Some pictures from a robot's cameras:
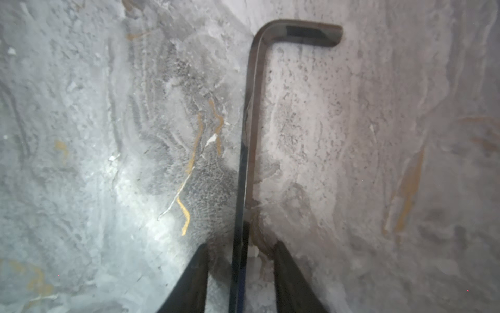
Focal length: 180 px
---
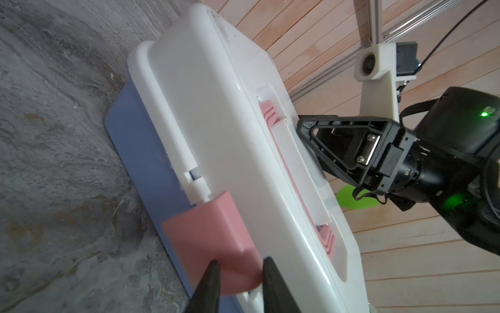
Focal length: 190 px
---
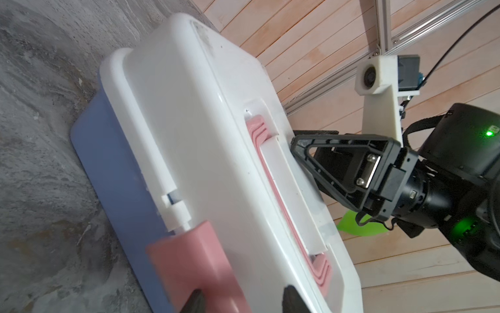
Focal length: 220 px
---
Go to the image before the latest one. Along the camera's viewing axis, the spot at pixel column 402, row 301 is 0.580 m out.
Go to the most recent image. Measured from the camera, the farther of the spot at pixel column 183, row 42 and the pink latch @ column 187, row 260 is the spot at pixel column 183, row 42.
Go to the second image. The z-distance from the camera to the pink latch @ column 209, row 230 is 0.093 m.
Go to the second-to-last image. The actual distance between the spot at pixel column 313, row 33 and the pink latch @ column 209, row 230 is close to 0.761 m.
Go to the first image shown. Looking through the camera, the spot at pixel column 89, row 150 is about 0.094 m away.
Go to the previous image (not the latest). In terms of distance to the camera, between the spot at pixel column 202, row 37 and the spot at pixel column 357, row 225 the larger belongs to the spot at pixel column 357, row 225.
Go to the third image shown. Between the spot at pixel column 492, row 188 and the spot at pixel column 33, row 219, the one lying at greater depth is the spot at pixel column 492, row 188.
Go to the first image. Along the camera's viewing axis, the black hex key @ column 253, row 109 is 0.094 m out.
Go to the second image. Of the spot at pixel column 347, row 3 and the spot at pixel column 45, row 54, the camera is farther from the spot at pixel column 347, row 3.
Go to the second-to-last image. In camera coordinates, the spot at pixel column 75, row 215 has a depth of 0.122 m.
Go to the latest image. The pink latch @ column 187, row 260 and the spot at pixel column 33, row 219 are 0.111 m apart.
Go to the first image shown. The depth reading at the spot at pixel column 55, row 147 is 0.094 m.
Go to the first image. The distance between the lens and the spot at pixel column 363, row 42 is 0.094 m.
